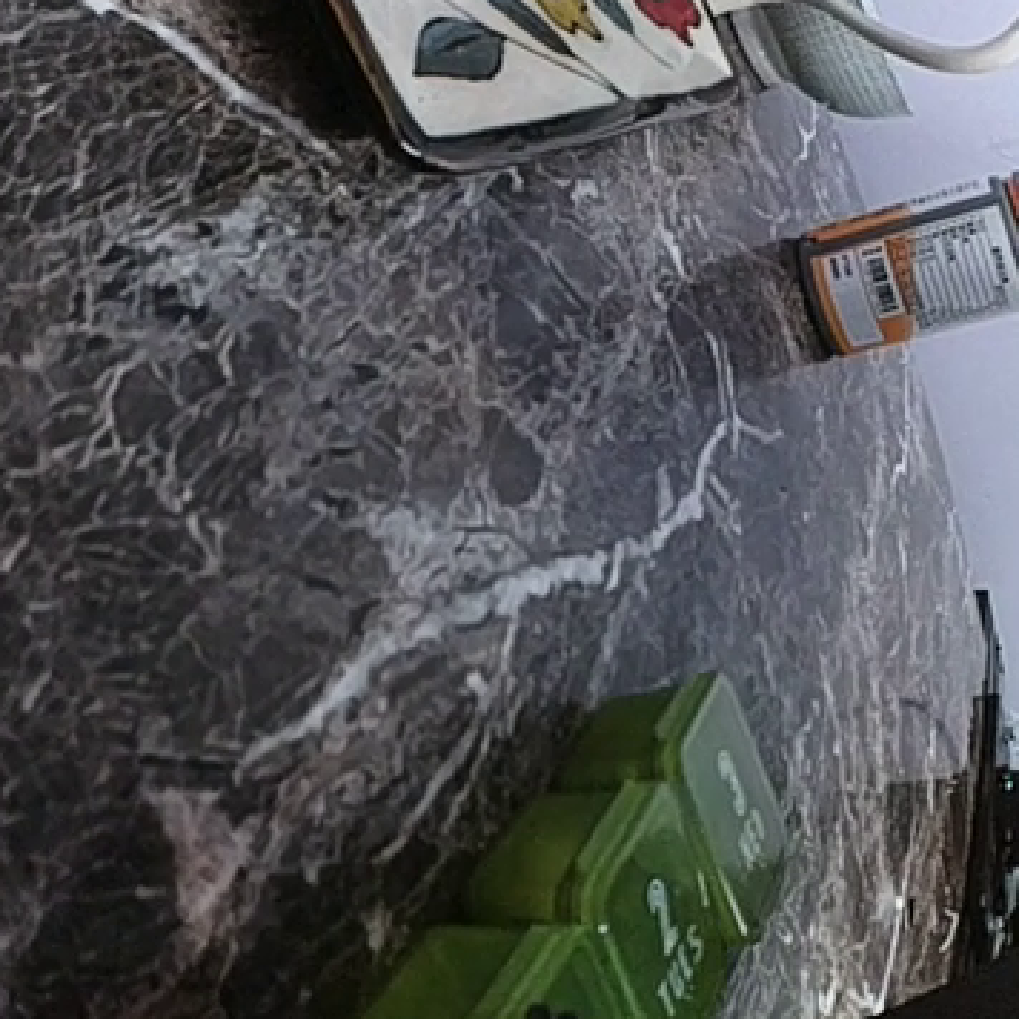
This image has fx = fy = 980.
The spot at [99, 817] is 0.000 m above the counter.
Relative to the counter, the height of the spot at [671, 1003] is 0.025 m.
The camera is 0.084 m above the counter.
